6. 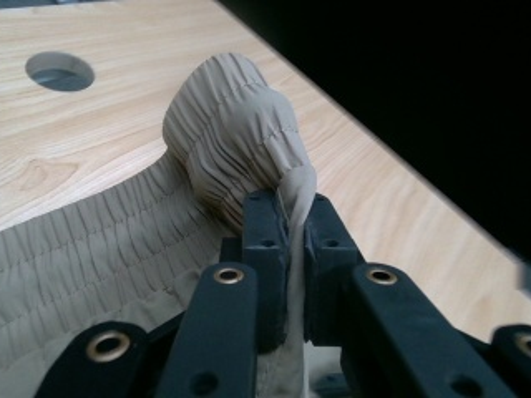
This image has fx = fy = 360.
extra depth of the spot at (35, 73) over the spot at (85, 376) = 8.9 inches
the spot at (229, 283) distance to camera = 2.8 inches
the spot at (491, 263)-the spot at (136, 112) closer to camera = The spot at (136, 112)
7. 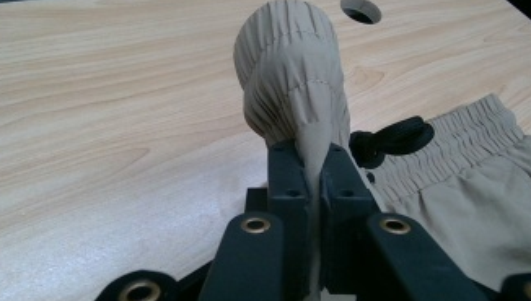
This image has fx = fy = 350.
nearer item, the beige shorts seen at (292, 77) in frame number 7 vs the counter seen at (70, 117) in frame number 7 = The beige shorts
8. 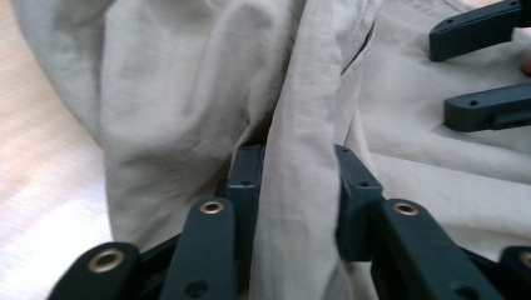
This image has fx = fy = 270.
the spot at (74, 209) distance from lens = 4.0 inches
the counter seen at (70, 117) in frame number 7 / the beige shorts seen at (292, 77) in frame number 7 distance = 7.8 inches
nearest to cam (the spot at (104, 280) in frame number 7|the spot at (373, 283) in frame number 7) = The spot at (373, 283) in frame number 7
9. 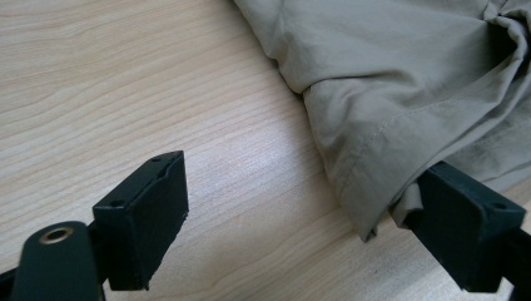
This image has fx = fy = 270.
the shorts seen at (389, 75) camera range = 5.7 inches
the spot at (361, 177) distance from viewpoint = 3.6 inches
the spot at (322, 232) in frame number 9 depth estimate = 5.2 inches
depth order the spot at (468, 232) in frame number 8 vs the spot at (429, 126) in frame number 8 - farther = The spot at (429, 126) in frame number 8
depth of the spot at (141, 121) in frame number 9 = 6.2 inches
